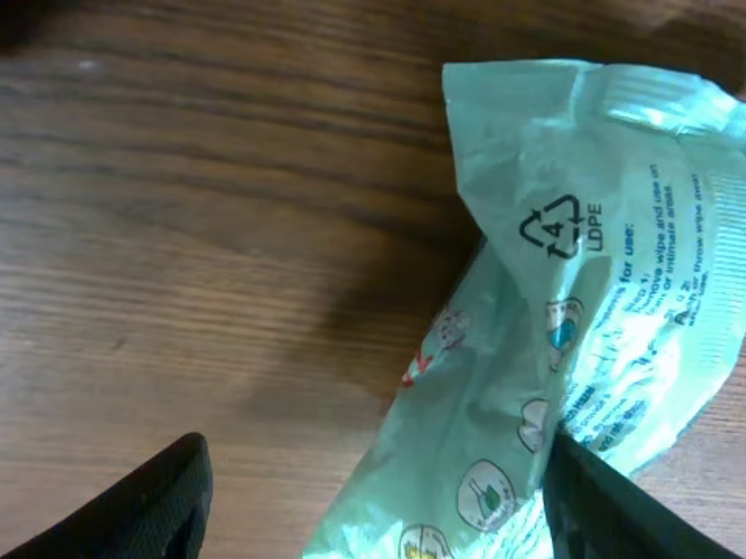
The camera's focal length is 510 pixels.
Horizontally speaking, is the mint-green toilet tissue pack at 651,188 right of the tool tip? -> yes
